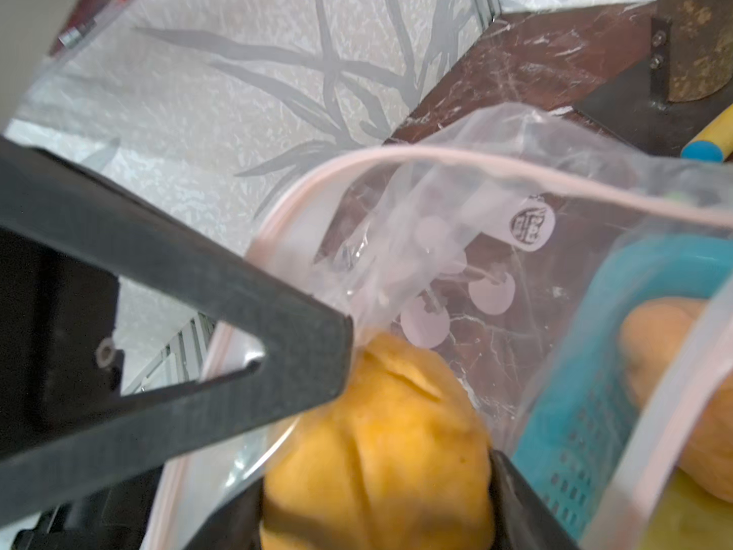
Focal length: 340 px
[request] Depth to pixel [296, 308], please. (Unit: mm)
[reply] 62 mm
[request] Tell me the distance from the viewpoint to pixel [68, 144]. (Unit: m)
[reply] 0.44 m
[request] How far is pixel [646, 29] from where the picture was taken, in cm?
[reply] 38 cm
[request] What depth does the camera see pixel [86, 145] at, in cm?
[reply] 45 cm
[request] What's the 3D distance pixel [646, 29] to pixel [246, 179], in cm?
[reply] 56 cm
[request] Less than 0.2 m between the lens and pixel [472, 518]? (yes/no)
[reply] yes
